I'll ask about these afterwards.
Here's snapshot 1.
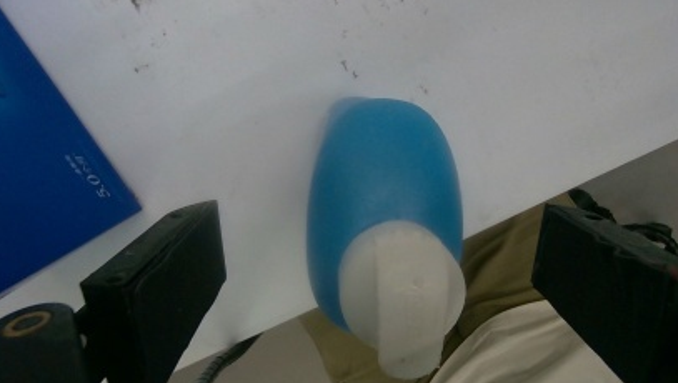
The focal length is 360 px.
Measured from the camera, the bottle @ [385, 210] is 4.0 in away.
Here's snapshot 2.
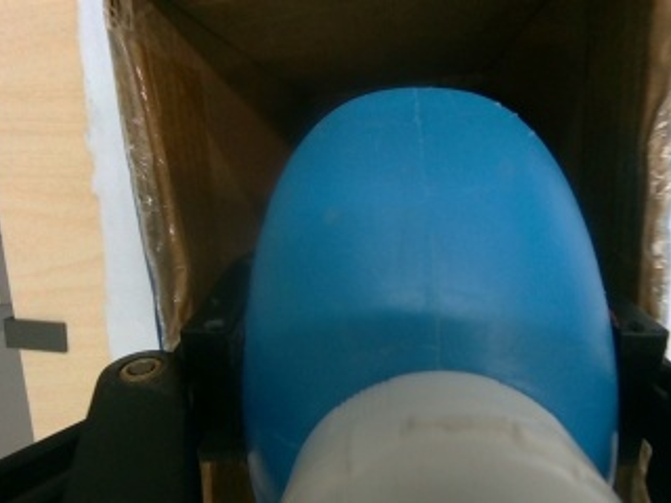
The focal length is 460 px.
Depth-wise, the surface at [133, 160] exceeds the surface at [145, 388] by 1.0 in.
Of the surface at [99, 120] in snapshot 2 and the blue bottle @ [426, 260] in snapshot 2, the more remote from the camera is the surface at [99, 120] in snapshot 2.
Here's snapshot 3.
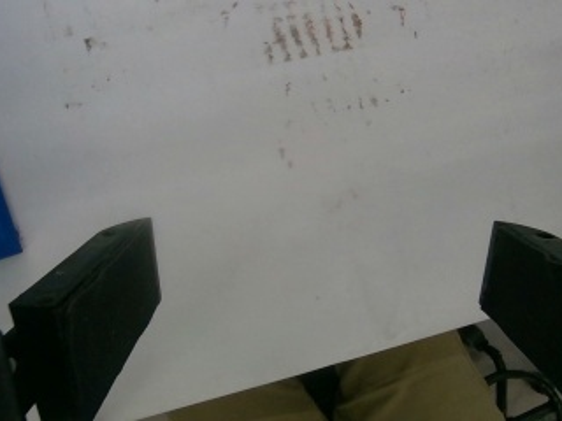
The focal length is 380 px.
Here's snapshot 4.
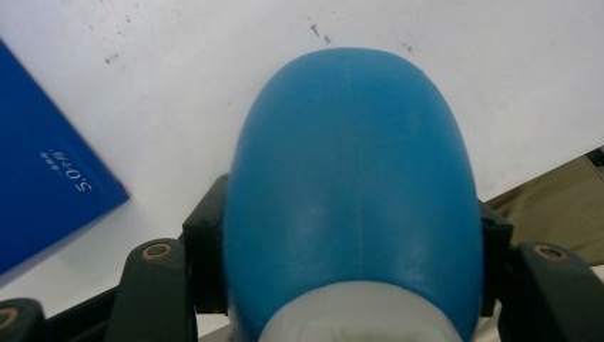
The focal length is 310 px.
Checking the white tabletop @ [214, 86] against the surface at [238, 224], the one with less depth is the surface at [238, 224].
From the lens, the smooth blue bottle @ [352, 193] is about 2.7 in away.
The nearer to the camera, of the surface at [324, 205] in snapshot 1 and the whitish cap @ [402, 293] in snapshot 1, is the whitish cap @ [402, 293] in snapshot 1.
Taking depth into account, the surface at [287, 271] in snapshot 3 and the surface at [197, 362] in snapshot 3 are 3.6 in apart.
